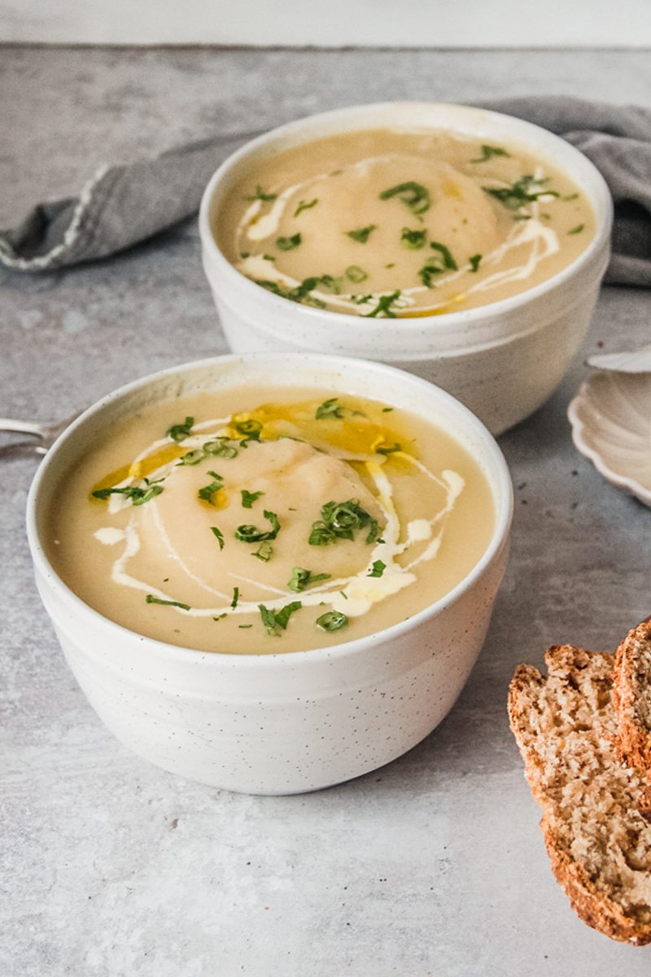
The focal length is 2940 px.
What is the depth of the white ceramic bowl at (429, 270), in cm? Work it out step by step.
Endpoints: (201, 252), (611, 252)
True size ≈ 12.8 cm
Size in pixels = 611 - 201 = 410 px
Depth = focal length * true size / size in pixels = 2940 * 12.8 / 410 = 91.8 cm
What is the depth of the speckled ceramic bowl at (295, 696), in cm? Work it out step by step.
Endpoints: (30, 554), (509, 554)
True size ≈ 13.0 cm
Size in pixels = 509 - 30 = 479 px
Depth = focal length * true size / size in pixels = 2940 * 13.0 / 479 = 79.8 cm
